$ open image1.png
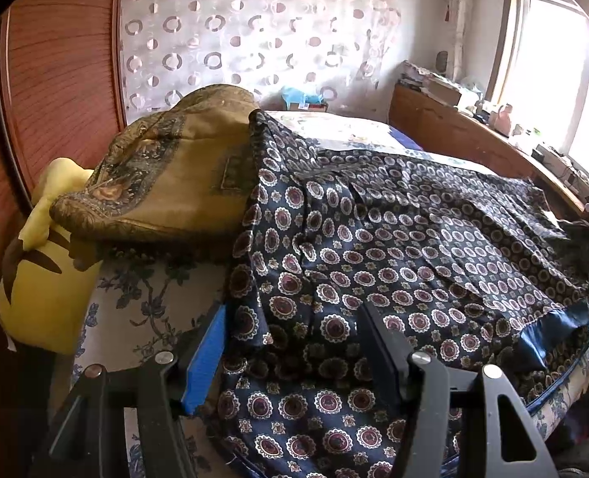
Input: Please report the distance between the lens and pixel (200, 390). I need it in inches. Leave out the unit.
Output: 2.7
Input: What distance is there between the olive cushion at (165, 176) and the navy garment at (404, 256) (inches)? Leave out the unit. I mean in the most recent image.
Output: 8.5
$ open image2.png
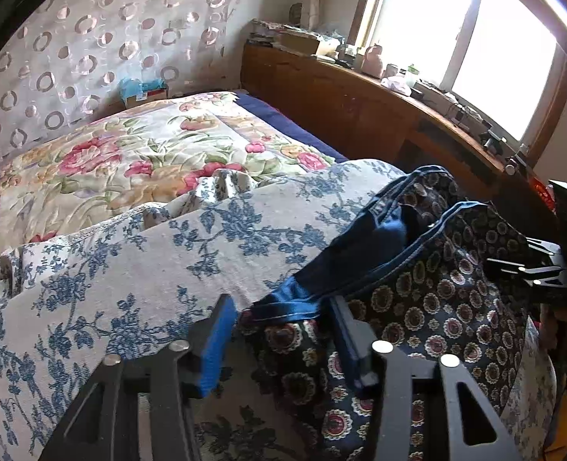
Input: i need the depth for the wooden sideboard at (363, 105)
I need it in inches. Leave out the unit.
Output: 45.7
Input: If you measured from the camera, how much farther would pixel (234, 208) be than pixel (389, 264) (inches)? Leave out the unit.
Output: 1.5
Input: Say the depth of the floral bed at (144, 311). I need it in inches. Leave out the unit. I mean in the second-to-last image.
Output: 5.7
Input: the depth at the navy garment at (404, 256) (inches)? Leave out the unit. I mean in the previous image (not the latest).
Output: 7.8
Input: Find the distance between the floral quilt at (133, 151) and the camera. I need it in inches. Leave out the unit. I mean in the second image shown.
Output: 25.4
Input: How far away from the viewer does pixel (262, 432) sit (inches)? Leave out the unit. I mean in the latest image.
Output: 3.3
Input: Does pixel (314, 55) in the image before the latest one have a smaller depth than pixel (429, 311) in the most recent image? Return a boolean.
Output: False
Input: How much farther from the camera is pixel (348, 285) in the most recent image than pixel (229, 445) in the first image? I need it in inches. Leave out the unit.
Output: 1.6
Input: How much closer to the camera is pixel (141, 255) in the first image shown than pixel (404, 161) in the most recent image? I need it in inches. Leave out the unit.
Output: 38.6
